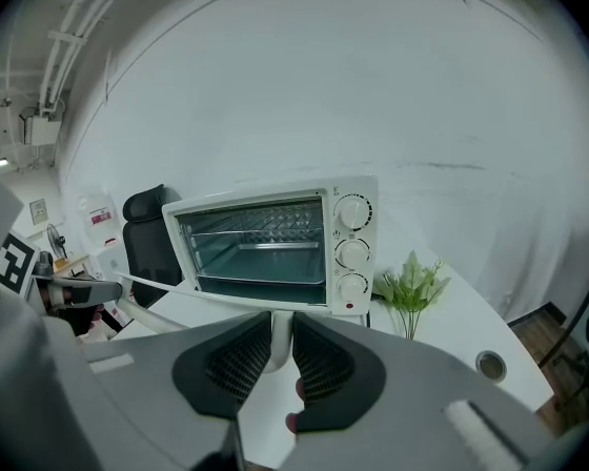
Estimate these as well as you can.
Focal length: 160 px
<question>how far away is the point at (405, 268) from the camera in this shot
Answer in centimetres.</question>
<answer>26.8 centimetres</answer>
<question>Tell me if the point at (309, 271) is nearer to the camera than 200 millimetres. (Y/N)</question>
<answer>N</answer>
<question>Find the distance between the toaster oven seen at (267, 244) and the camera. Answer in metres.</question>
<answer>0.509 metres</answer>
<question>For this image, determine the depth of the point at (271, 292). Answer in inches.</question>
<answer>13.2 inches</answer>
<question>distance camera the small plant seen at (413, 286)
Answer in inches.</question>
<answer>9.9 inches</answer>
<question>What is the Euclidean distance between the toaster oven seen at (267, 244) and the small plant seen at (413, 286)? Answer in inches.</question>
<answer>16.1 inches</answer>
